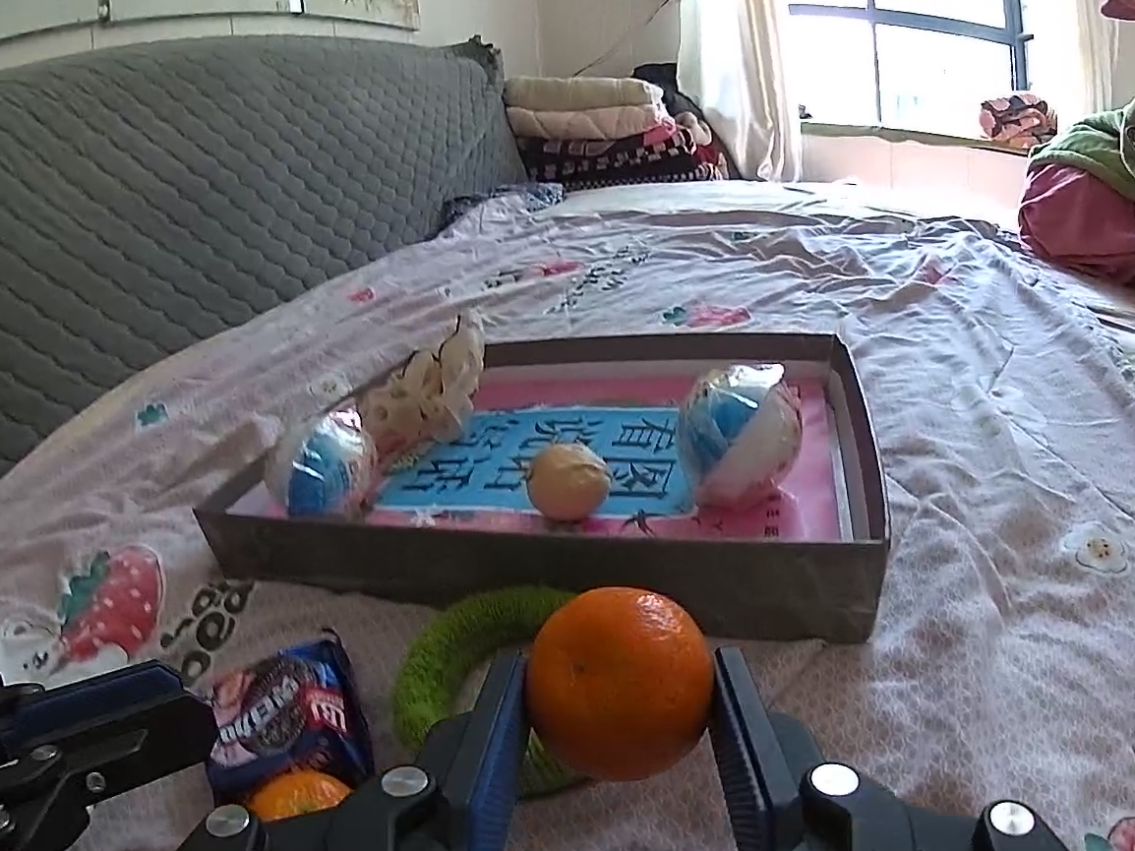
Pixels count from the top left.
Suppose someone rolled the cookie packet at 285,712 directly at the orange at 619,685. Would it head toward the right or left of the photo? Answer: Right
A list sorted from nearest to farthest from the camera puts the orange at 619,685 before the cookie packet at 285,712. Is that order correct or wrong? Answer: Correct
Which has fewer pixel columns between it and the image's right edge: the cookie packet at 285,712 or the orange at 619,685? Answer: The orange
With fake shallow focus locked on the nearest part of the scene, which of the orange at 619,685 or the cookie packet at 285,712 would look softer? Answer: The cookie packet
